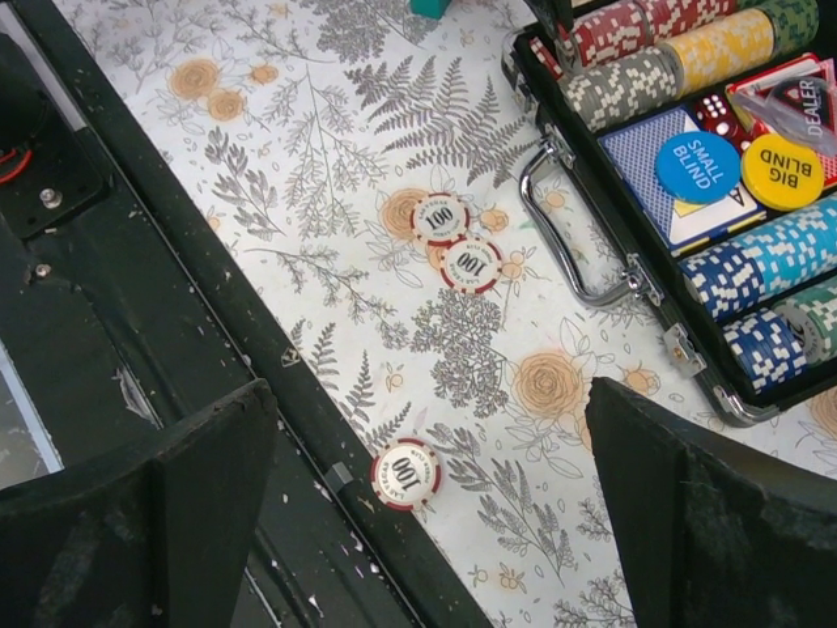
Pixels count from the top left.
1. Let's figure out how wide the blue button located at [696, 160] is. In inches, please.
2 inches
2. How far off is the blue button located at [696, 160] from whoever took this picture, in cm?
35 centimetres
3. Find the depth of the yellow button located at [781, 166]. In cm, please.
34 centimetres
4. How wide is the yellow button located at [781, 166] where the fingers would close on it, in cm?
5 centimetres
